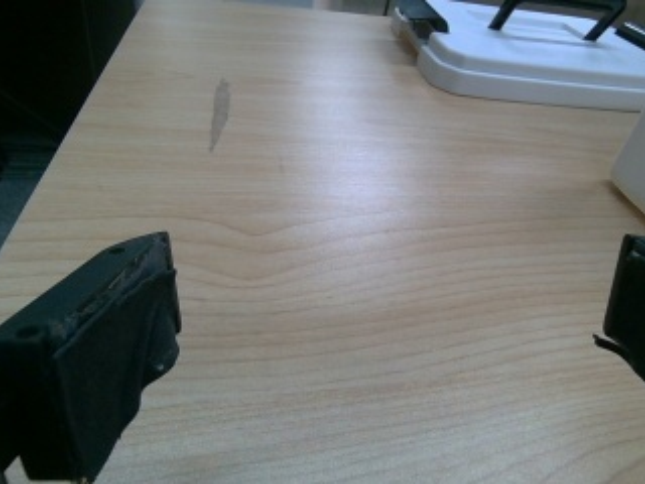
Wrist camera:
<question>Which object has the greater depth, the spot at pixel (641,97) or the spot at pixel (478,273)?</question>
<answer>The spot at pixel (641,97)</answer>
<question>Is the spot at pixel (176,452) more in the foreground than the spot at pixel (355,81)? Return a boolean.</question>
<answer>True</answer>
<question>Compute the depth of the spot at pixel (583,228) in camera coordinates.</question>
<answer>Approx. 23.3 cm</answer>
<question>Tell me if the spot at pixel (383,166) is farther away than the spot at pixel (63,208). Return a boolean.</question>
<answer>True</answer>
